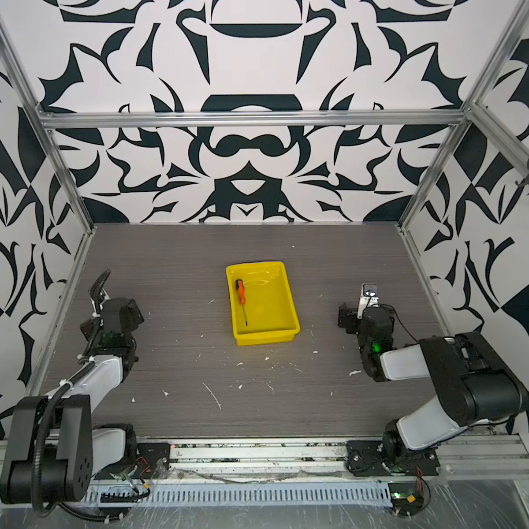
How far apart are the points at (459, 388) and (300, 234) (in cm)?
83.7
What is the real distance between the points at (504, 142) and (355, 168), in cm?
40.0
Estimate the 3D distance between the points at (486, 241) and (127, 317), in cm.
92.8
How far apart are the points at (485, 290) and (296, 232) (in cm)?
59.5
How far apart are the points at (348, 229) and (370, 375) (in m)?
0.673
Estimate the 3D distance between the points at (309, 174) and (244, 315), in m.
0.523
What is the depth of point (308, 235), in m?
1.255
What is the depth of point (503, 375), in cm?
48.0
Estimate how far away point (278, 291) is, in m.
1.042
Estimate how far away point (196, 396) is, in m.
0.849
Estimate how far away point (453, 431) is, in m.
0.533
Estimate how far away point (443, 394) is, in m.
0.497
